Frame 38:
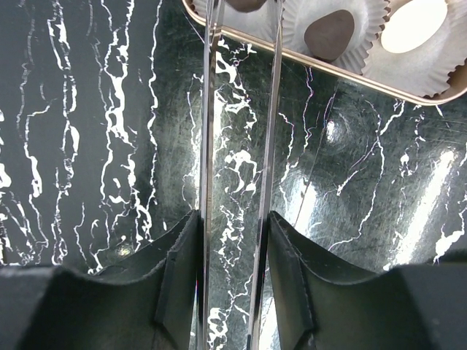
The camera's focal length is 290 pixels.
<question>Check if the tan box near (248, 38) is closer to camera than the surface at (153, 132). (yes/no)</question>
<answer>yes</answer>
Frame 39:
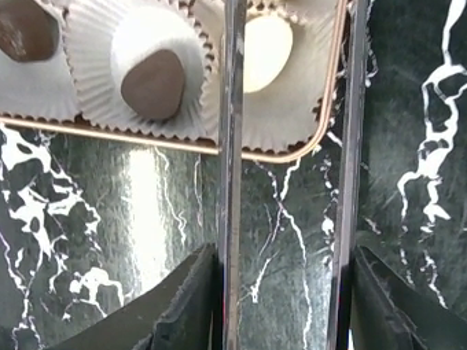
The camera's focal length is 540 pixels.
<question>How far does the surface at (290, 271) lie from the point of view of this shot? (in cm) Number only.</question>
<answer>29.4</answer>
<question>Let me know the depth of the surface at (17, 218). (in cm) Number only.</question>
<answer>31.3</answer>
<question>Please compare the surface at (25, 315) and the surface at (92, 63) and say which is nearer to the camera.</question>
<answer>surface at (92, 63)</answer>
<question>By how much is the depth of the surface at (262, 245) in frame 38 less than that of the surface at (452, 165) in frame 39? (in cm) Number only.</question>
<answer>13.7</answer>
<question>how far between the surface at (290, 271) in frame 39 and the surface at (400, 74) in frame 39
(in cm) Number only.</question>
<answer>12.0</answer>
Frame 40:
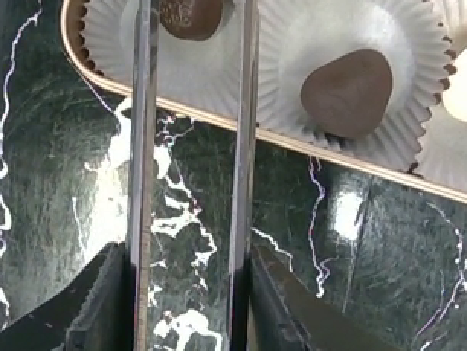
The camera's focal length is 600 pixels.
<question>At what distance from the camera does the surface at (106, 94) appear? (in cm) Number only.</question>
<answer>25.4</answer>
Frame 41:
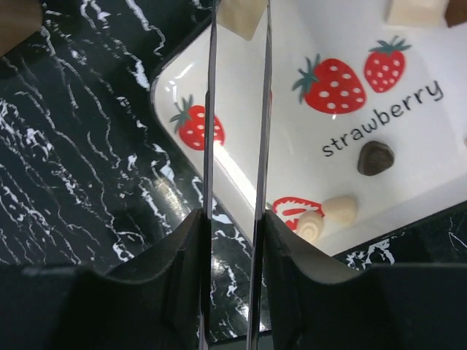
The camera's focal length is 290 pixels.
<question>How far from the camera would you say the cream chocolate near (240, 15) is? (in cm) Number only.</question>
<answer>25.0</answer>
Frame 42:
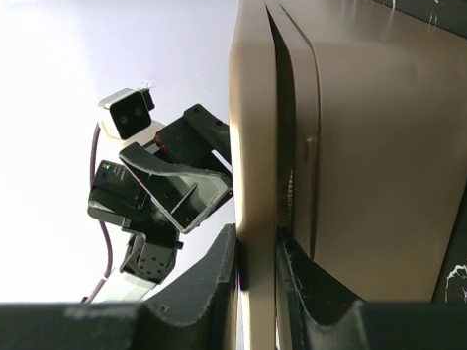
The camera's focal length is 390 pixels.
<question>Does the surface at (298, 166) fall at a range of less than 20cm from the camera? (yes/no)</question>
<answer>yes</answer>
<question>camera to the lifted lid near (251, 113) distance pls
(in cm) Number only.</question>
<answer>10.4</answer>
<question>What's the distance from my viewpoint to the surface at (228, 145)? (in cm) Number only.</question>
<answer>38.2</answer>
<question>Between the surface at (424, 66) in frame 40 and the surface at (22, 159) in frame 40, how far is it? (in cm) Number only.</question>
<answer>17.1</answer>
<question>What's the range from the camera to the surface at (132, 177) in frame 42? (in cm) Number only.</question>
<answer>44.3</answer>
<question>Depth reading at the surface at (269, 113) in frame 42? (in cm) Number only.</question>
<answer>10.4</answer>
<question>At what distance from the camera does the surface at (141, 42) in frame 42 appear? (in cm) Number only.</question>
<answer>81.3</answer>
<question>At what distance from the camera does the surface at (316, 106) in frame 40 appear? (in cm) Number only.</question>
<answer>22.4</answer>
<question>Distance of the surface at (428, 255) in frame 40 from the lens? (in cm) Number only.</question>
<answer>24.8</answer>
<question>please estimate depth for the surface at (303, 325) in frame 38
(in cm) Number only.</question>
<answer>6.3</answer>
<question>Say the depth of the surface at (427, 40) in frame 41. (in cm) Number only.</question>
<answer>22.4</answer>
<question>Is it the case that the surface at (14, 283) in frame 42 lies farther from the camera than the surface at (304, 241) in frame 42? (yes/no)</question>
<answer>yes</answer>
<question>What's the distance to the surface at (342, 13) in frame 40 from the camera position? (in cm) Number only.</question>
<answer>22.5</answer>
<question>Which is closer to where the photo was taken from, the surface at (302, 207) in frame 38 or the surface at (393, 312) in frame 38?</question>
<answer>surface at (393, 312) in frame 38</answer>
